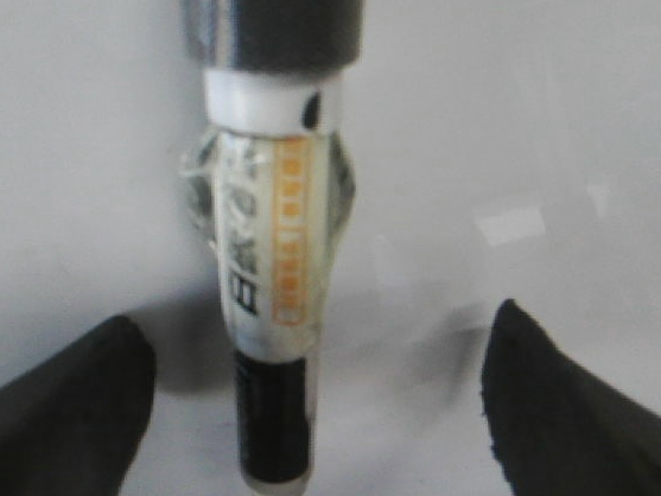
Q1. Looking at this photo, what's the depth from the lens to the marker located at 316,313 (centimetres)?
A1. About 9.8 cm from the camera.

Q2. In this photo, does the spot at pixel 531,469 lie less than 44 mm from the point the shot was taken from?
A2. no

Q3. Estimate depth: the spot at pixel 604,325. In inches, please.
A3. Depth: 5.8 in.

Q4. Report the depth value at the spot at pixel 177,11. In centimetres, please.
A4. I'd estimate 8.9 cm.

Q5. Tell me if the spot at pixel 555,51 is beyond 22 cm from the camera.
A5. no

